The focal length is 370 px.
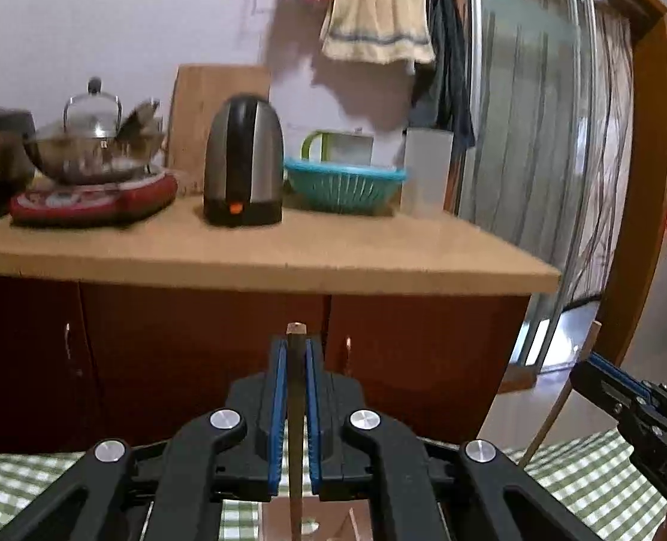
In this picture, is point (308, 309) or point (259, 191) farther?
point (259, 191)

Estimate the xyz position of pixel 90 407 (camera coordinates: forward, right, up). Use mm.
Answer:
(511, -416, -247)

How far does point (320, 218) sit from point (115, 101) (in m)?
0.46

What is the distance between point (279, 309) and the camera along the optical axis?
0.51 m

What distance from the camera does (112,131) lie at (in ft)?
1.69

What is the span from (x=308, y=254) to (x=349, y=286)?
3.03 inches

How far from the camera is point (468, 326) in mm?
581

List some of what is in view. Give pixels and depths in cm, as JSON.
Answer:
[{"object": "electric kettle", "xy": [244, 164], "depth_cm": 57.1}]

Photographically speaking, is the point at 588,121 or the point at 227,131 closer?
the point at 227,131

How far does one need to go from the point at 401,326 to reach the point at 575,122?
1.37 metres

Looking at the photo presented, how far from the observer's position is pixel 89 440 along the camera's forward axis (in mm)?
534

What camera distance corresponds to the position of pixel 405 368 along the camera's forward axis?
58.6 cm

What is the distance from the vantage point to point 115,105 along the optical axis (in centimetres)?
50.2

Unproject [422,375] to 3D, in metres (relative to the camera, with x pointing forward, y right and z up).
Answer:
(0.599, 0.154, -0.178)

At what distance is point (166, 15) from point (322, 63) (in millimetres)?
469

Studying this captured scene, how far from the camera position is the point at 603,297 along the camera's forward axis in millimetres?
1797

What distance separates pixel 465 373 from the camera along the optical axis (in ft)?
2.03

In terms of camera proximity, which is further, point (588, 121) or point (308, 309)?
point (588, 121)
